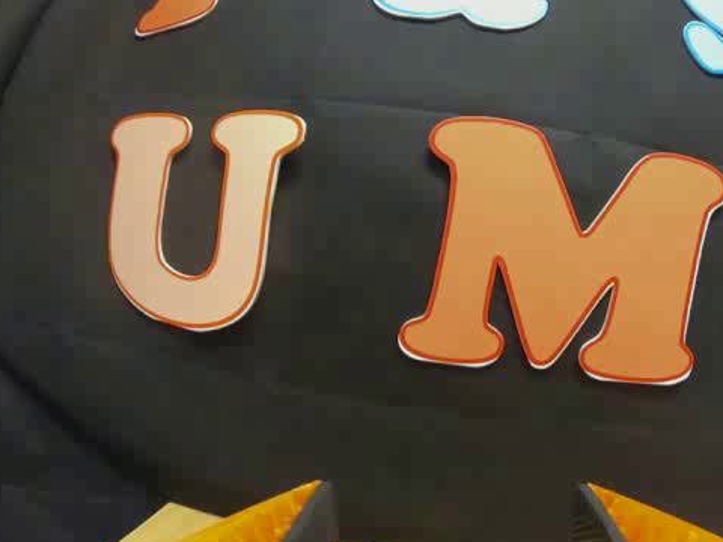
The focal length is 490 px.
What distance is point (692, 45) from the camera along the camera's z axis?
0.465 metres

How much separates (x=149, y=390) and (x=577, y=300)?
62.6cm

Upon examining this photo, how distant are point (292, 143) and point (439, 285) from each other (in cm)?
26.5

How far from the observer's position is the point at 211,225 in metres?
0.607

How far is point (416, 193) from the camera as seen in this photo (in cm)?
55.5

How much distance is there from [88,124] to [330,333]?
0.534 m

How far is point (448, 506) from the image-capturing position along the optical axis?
0.614m

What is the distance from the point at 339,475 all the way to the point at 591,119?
63.8 cm

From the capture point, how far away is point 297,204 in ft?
1.914

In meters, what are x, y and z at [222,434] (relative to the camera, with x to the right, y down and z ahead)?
(-0.216, 0.269, 0.660)

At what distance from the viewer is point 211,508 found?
2.269ft

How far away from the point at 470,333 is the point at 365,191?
0.229m

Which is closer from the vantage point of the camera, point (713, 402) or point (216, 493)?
point (713, 402)

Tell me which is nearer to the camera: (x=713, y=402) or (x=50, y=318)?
(x=713, y=402)

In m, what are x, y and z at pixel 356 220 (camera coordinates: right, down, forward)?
(-0.007, -0.068, 0.572)

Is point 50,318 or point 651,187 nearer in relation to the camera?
point 651,187

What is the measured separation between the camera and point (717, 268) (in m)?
0.485

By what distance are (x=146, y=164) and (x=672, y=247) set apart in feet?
2.308

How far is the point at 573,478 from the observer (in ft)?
1.849

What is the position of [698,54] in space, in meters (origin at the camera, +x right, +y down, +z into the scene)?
(0.428, -0.339, 0.464)

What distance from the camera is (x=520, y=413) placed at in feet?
1.853
